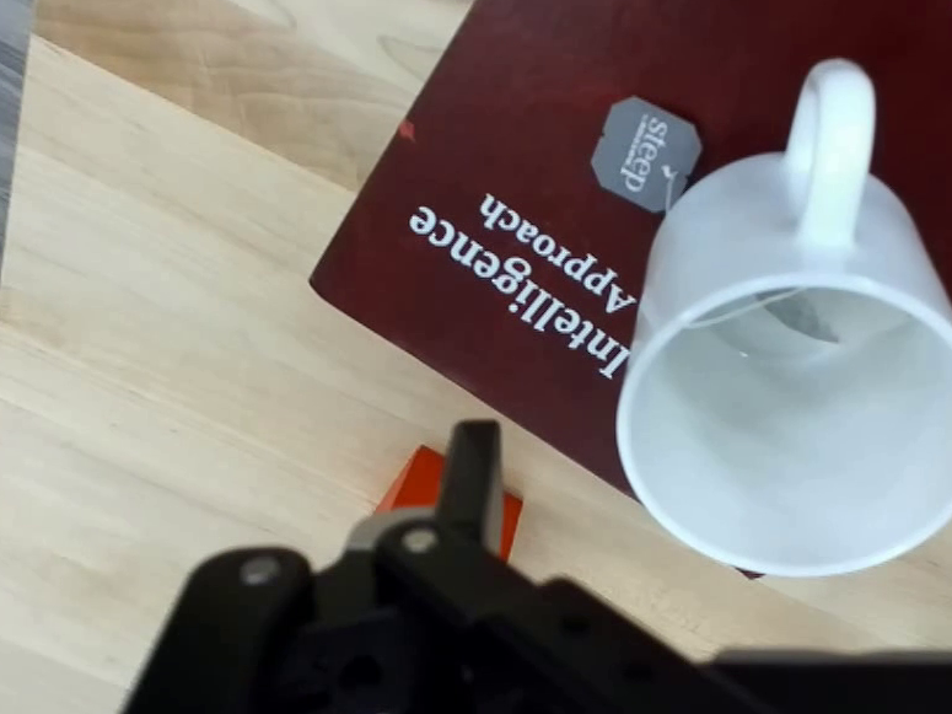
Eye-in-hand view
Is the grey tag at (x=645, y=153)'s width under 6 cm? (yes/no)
yes

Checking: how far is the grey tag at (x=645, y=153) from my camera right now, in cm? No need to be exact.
25

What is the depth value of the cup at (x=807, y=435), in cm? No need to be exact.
24

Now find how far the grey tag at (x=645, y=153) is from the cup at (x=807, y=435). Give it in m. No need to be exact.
0.09

